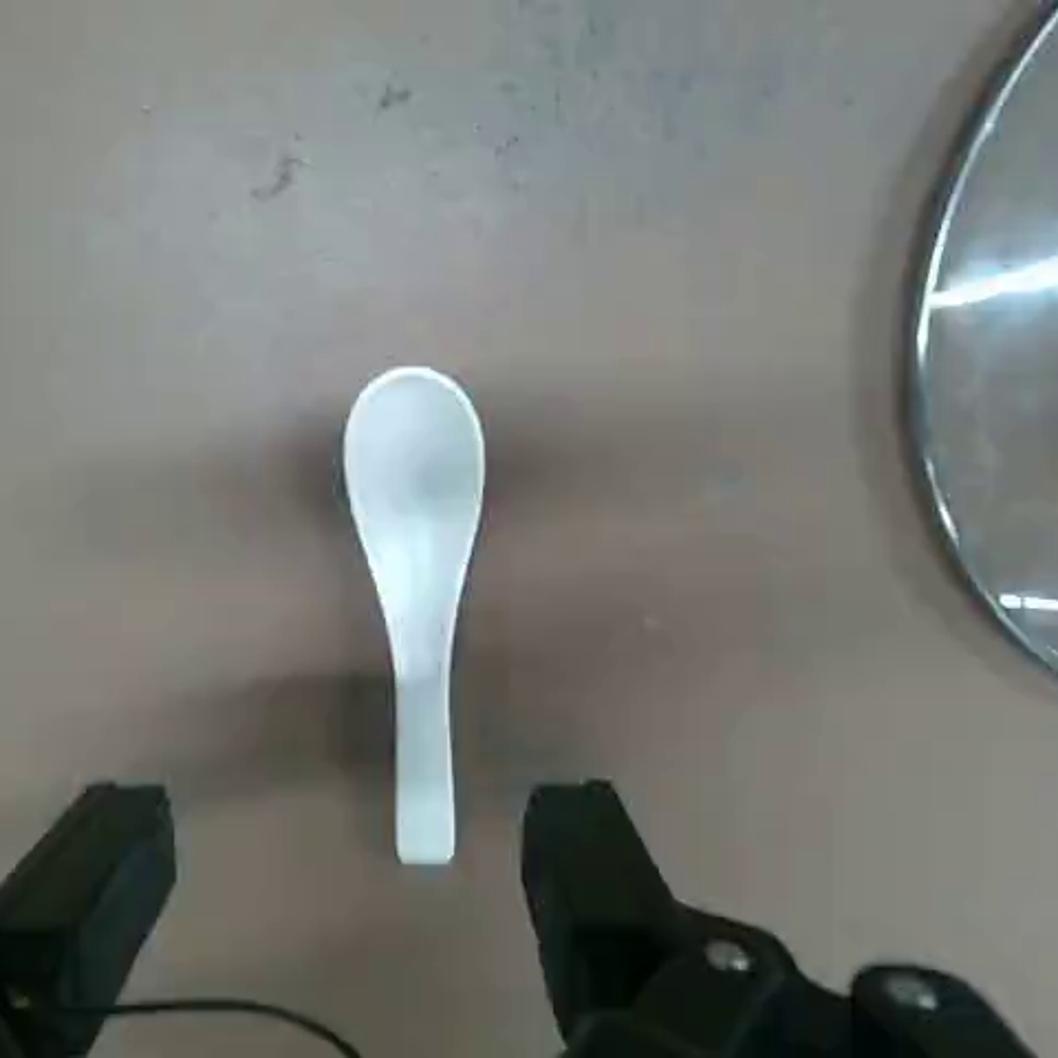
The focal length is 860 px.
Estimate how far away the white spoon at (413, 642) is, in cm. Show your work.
Actual size ~ 14.4 cm
Opposite edges: (413, 366), (413, 865)
Size in the image = 865 - 366 = 499 px
Depth = focal length * actual size / size in the image = 860 * 14.4 / 499 = 24.8 cm
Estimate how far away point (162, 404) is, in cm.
22.5
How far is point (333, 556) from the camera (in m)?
0.235
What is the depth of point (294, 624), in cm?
23.8
